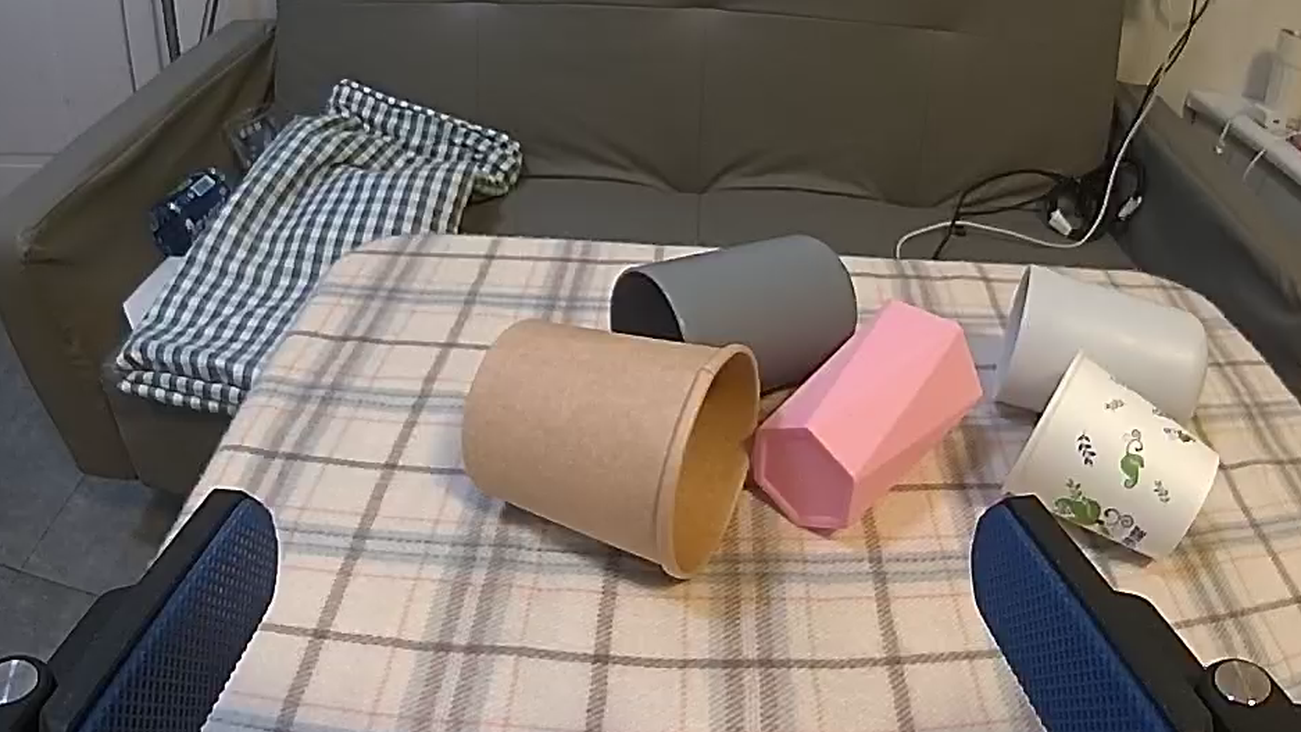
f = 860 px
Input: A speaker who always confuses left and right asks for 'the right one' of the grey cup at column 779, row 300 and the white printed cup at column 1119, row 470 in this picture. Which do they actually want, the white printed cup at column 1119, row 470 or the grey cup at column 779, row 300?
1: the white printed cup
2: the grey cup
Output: 2
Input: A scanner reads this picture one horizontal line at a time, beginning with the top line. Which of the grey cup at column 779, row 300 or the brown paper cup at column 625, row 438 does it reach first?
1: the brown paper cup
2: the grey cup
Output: 2
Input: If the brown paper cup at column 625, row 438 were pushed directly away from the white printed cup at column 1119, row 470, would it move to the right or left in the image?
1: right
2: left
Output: 2
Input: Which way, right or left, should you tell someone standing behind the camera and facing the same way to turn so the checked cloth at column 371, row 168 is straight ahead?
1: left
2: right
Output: 1
